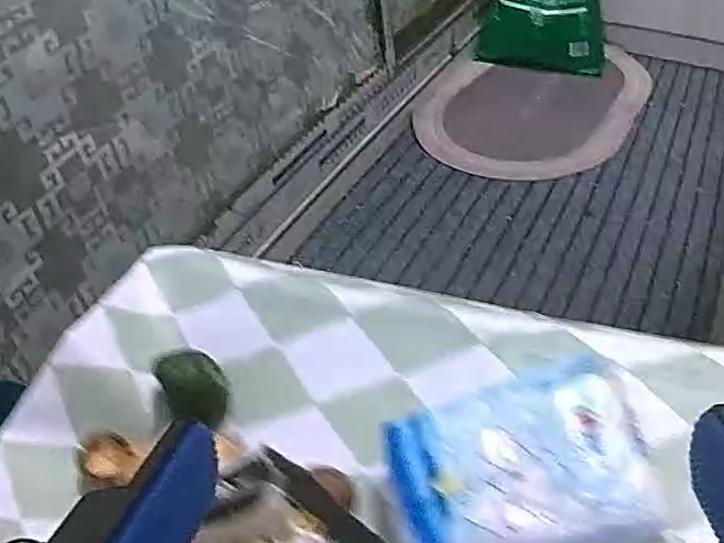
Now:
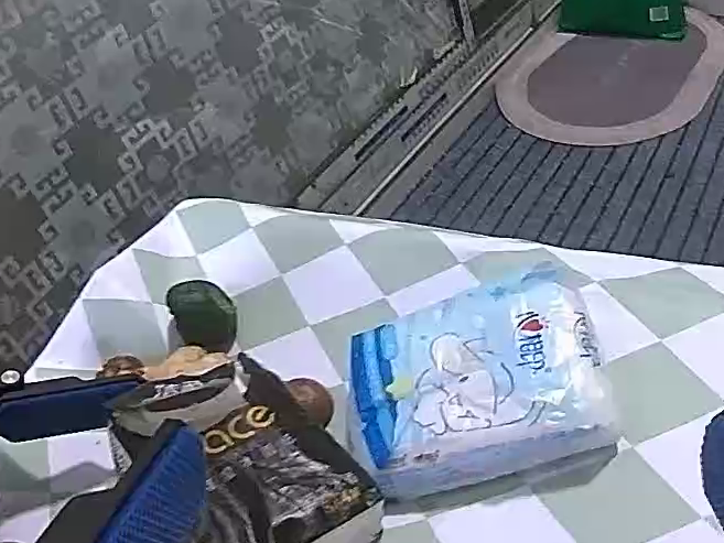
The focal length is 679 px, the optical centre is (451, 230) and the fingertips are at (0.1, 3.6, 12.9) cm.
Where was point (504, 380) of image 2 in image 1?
[564, 479]
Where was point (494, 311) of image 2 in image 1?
[542, 406]
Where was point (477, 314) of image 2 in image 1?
[525, 409]
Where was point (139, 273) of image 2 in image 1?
[112, 334]
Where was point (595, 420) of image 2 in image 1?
[651, 514]
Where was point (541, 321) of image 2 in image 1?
[593, 417]
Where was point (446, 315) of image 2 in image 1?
[491, 408]
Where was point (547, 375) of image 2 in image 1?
[605, 473]
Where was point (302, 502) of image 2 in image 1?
out of view
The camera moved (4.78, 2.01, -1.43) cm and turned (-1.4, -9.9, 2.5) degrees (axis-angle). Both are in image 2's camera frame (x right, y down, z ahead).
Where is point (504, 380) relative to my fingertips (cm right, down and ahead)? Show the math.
Same point in image 1: (564, 479)
Lens distortion: large, but it has little effect on this depth
Corrected for the turn = (564, 479) rotated by (1.4, 9.9, -2.5) degrees = (699, 463)
Disparity in x = 699 - 504 = 195 px
Pixels from centre = 699 - 451 = 248 px
Depth = (focal length · move right - pixels from centre · move ahead) / disparity = (679 · 4.78 - 248 · (-1.43)) / 195 = (3245.62 - (-354.64)) / 195 = 3600.26 / 195 = 18.5 cm
Right of the camera = (x - centre x) · depth / focal length = (504 - 451) · 18.5 / 679 = 1.4 cm
Down from the camera = (y - centre y) · depth / focal length = (380 - 230) · 18.5 / 679 = 4.1 cm
From the fingertips = (right, down, depth) - fingertips = (1.4, 4.1, 18.5) - (0.1, 3.6, 12.9) = (1.3, 0.5, 5.6) cm
Between the fingers? no
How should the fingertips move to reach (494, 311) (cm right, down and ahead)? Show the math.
Same point in image 1: (542, 406)
Lens distortion: small
Corrected for the turn = (542, 406) rotated by (1.4, 9.9, -2.5) degrees = (672, 388)
Disparity in x = 672 - 494 = 178 px
Pixels from centre = 672 - 451 = 221 px
Depth = (focal length · move right - pixels from centre · move ahead) / disparity = (679 · 4.78 - 221 · (-1.43)) / 178 = (3245.62 - (-316.03)) / 178 = 3561.65 / 178 = 20.0 cm
Right of the camera = (x - centre x) · depth / focal length = (494 - 451) · 20.0 / 679 = 1.3 cm
Down from the camera = (y - centre y) · depth / focal length = (311 - 230) · 20.0 / 679 = 2.4 cm
From the fingertips = (right, down, depth) - fingertips = (1.3, 2.4, 20.0) - (0.1, 3.6, 12.9) = (1.2, -1.2, 7.1) cm
Between the fingers? no
